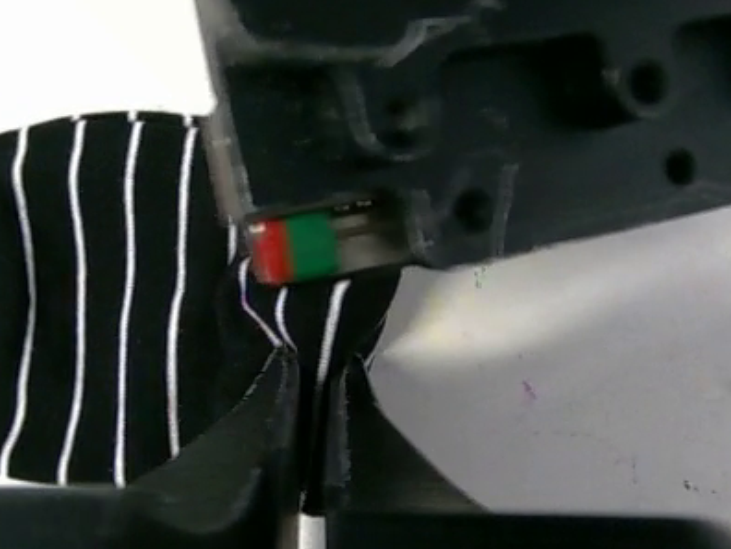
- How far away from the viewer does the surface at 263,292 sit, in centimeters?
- 15.4 centimeters, roughly.
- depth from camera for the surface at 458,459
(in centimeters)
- 15.7 centimeters.
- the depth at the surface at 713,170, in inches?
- It's 2.5 inches away.
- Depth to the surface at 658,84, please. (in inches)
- 2.2 inches or so.
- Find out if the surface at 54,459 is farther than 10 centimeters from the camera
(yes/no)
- yes
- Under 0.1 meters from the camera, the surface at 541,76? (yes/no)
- yes
